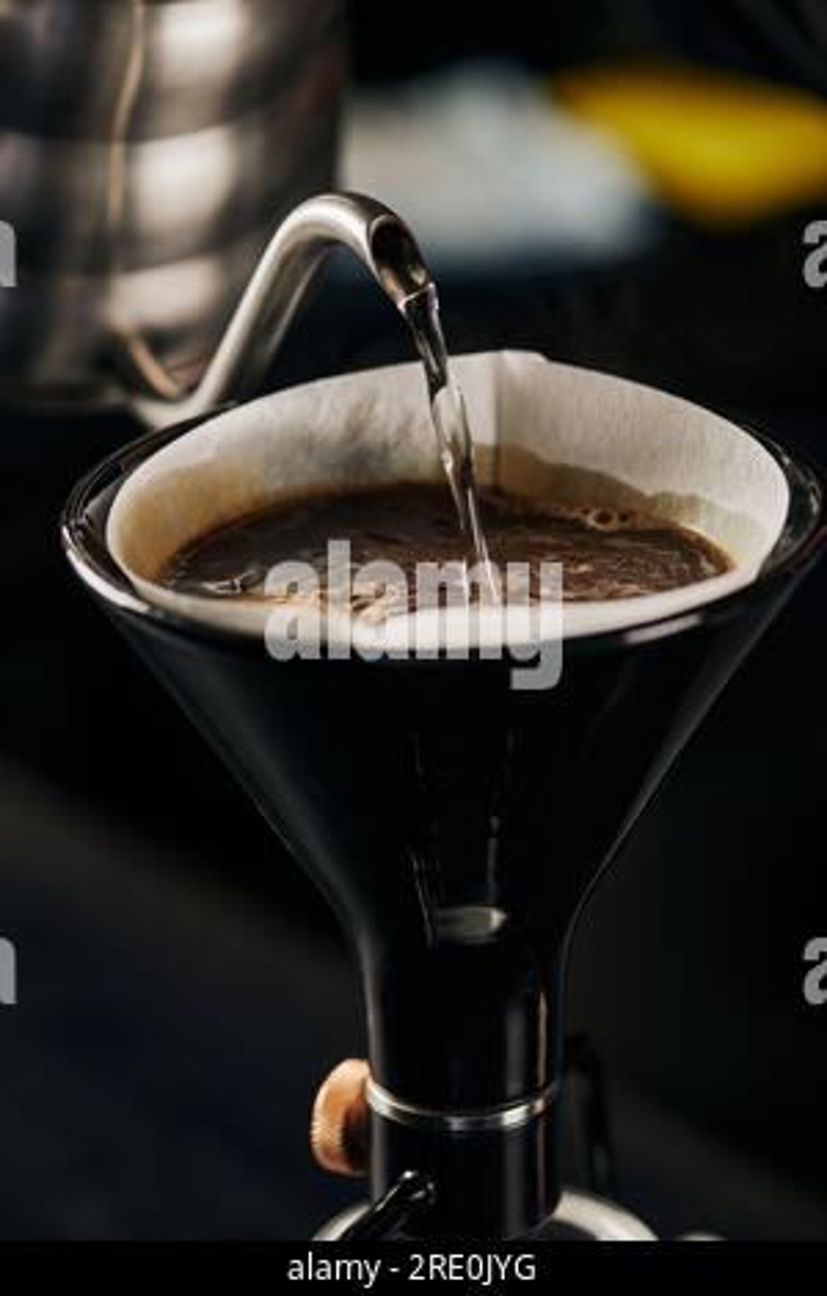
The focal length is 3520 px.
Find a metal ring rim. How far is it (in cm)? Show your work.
Location: (458, 1118)
Edges: (368, 1104), (541, 1115)
Apparent size = sqrt((541 - 368)^2 + (1115 - 1104)^2) = 173 px
True size: about 3.0 cm
Distance = focal length * true size / apparent size = 3520 * 3.0 / 173 = 61.0 cm
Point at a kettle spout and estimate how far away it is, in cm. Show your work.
Location: (290, 293)
Edges: (147, 423), (395, 213)
Apparent size = sqrt((395 - 147)^2 + (423 - 213)^2) = 325 px
True size: about 5.9 cm
Distance = focal length * true size / apparent size = 3520 * 5.9 / 325 = 63.9 cm
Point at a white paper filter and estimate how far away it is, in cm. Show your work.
Location: (511, 456)
Edges: (125, 483), (776, 467)
Apparent size = sqrt((776 - 125)^2 + (483 - 467)^2) = 651 px
True size: about 11.6 cm
Distance = focal length * true size / apparent size = 3520 * 11.6 / 651 = 62.7 cm
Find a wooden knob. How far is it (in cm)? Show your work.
Location: (343, 1120)
Edges: (337, 1173), (348, 1060)
Apparent size = sqrt((348 - 337)^2 + (1173 - 1060)^2) = 114 px
True size: about 2.1 cm
Distance = focal length * true size / apparent size = 3520 * 2.1 / 114 = 64.8 cm
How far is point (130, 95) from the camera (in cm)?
76.5
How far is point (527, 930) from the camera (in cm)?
59.7
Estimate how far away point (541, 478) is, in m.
0.638
